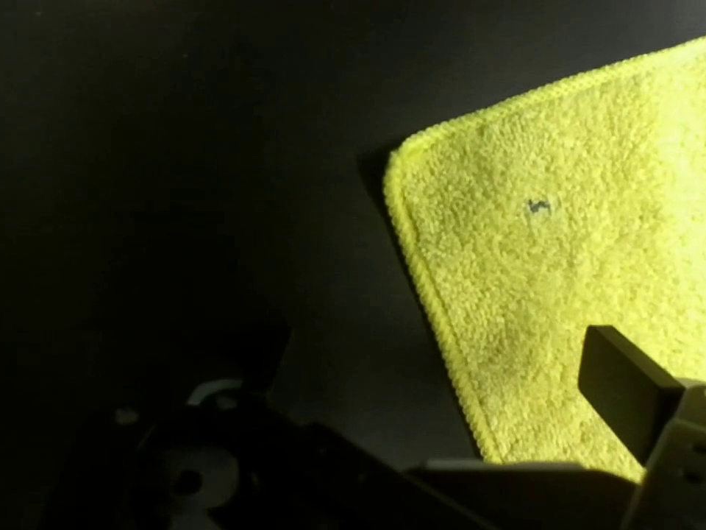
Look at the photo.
Q: Given point (519,152) and point (65,398), return the one closer to the camera.
A: point (65,398)
Q: Given point (562,84) and point (44,213), return the one closer to the camera.
A: point (44,213)
Q: Distance from the cloth @ (599,221) to point (551,230) (centimetres)? Round it.
A: 2
Q: Depth of point (351,307) from the viewer (centimetres)? Round it.
A: 16
Q: I want to know how far the bare table @ (320,294) is from the camera. Use centimetres. Round it.
A: 16
Q: Work out how far the cloth @ (599,221) is from the camera's viewpoint. Use centimetres. Round it.
A: 18
Q: How far into the scene is point (551,230), counting from the camera (centimetres)? Round it.
A: 17
